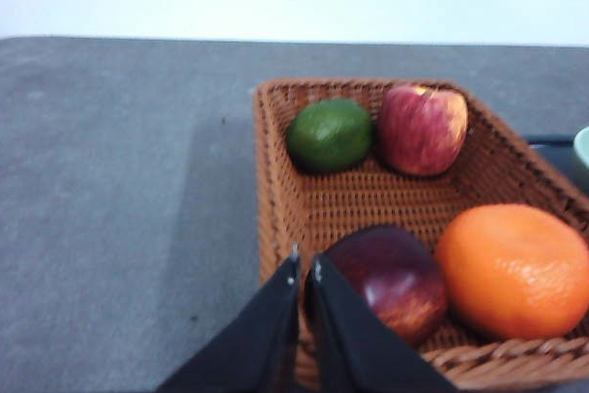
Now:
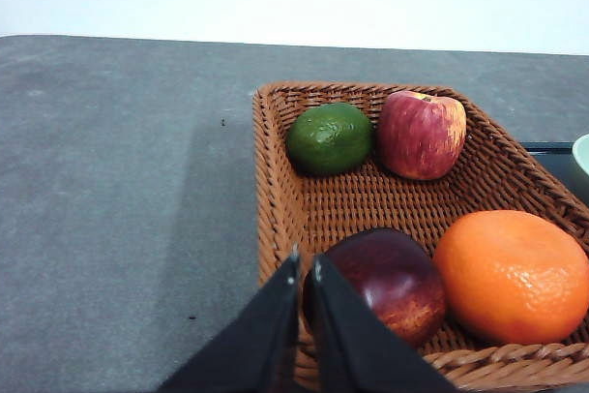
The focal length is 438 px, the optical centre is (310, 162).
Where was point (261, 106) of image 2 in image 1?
[261, 104]
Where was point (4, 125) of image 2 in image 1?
[4, 128]
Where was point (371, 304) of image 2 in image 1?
[372, 302]
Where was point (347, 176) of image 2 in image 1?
[348, 173]
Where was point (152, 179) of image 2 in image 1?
[152, 179]
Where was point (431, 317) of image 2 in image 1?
[433, 314]
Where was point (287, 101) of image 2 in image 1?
[287, 98]
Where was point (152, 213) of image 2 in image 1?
[153, 213]
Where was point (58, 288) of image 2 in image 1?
[60, 291]
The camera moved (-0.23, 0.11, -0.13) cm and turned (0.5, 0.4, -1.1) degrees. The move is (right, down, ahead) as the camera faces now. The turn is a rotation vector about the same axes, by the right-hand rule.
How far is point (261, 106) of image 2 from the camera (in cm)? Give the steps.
In image 1: (261, 104)
Lens distortion: small
Without the rotation = (261, 104) rotated by (-0.5, -0.4, 1.1) degrees = (259, 107)
Shift in x = 259 - 261 = -2 px, too small to triangulate
Depth ~ 36.0 cm
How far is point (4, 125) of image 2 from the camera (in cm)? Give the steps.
In image 1: (4, 128)
Lens distortion: small
Without the rotation = (4, 128) rotated by (-0.5, -0.4, 1.1) degrees = (0, 126)
Shift in x = 0 - 4 = -4 px, too small to triangulate
Depth ~ 42.8 cm
